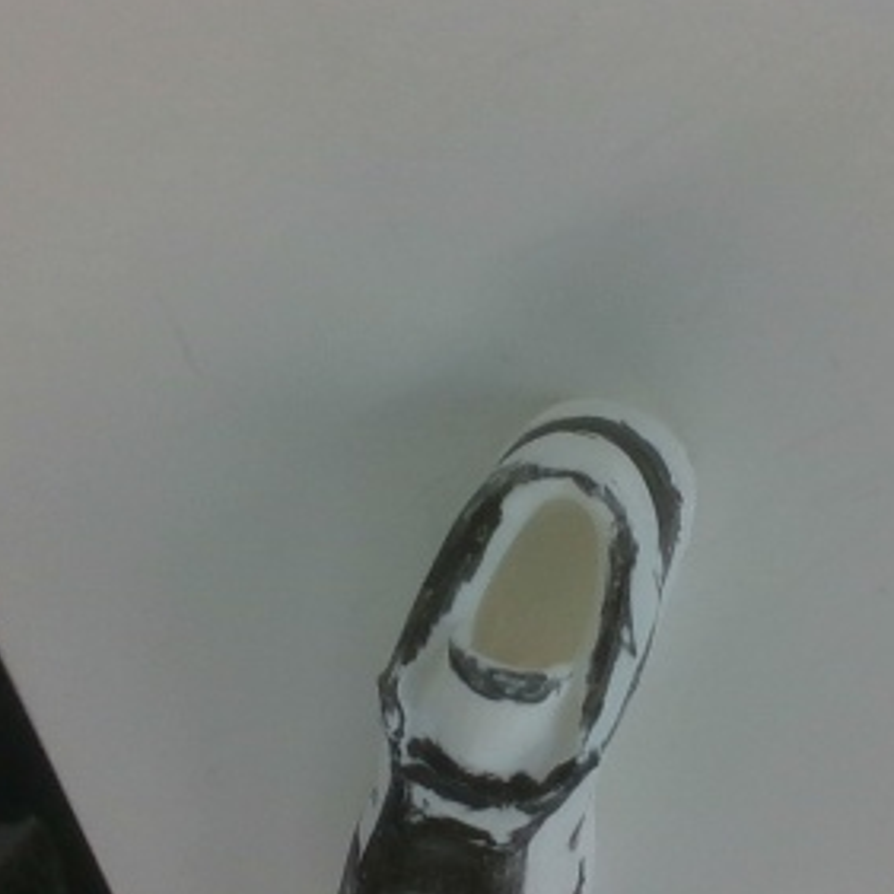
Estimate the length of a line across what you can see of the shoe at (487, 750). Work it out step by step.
Physical size ≈ 4.1 cm
Opposite edges: (384, 723), (593, 779)
Apparent size = √((593 − 384)² + (779 − 723)²) = 216 px
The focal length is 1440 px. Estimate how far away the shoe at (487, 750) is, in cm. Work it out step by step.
Depth = focal length × physical size ÷ apparent size = 1440 × 4.1 ÷ 216 = 27.3 cm
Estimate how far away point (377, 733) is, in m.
0.35
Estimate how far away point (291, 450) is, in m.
0.35
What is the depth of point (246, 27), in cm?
35.0
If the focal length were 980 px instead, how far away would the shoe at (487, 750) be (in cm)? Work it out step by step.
Depth = focal length × physical size ÷ apparent size = 980 × 4.1 ÷ 216 = 18.6 cm
